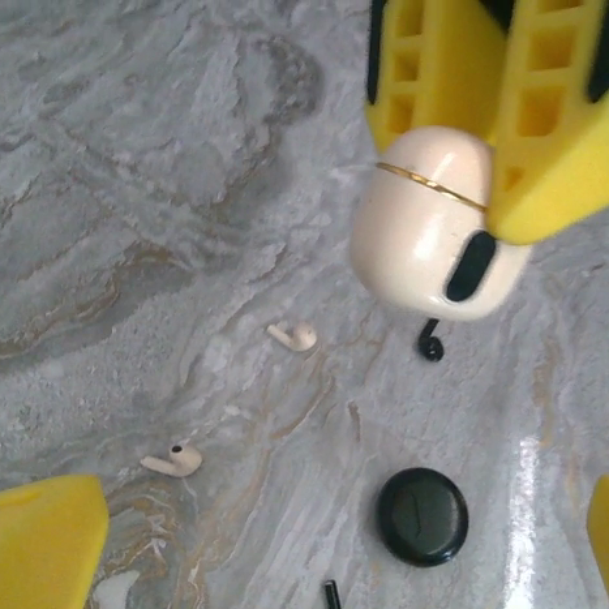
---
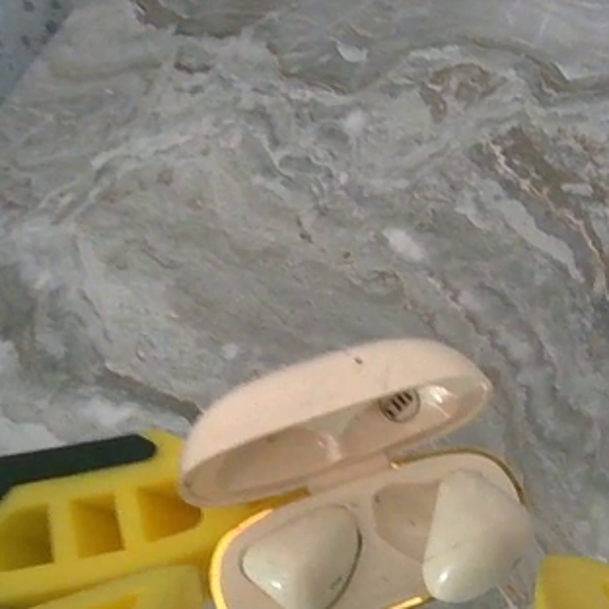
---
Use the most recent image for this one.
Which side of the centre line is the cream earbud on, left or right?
right
